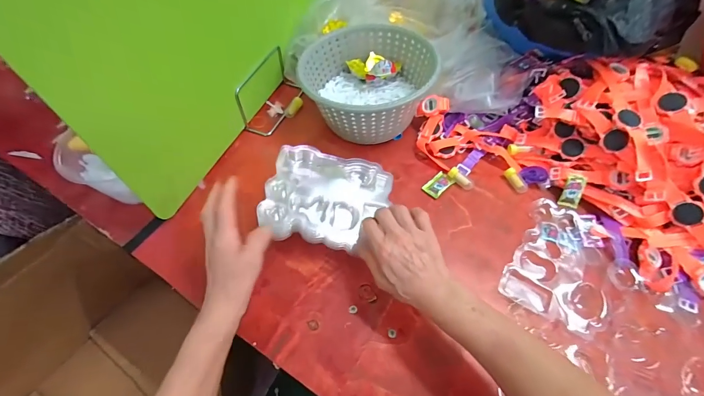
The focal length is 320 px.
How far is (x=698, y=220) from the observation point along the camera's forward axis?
44.2 centimetres

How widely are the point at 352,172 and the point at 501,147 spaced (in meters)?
0.284

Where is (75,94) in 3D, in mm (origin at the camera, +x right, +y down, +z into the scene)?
(-273, -103, 313)

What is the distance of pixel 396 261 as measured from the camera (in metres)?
0.362

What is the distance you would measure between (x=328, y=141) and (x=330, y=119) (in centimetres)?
6.5

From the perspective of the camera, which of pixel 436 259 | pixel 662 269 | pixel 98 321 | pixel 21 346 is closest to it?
pixel 436 259

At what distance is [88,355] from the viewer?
0.734 meters

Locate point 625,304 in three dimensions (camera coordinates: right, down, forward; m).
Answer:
(0.374, 0.146, 0.432)

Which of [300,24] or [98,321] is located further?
[98,321]

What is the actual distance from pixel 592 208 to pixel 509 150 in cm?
15.6

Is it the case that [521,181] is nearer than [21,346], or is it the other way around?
[521,181]

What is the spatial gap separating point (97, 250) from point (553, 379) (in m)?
0.768

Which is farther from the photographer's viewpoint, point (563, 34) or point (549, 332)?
point (563, 34)

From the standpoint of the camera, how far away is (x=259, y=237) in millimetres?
362

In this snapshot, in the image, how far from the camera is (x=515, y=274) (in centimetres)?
44.9

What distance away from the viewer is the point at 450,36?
58.6 centimetres

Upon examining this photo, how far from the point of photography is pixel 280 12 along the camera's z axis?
0.558 meters

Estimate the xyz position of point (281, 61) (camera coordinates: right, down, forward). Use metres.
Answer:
(-0.136, -0.265, 0.613)

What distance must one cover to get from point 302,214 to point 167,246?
0.205 m

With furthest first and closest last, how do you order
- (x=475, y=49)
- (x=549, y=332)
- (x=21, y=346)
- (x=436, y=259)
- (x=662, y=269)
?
(x=21, y=346), (x=475, y=49), (x=662, y=269), (x=549, y=332), (x=436, y=259)

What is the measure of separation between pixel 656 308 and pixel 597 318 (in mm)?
89

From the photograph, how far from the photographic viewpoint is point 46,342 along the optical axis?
26.24 inches

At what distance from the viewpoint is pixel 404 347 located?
40.1cm
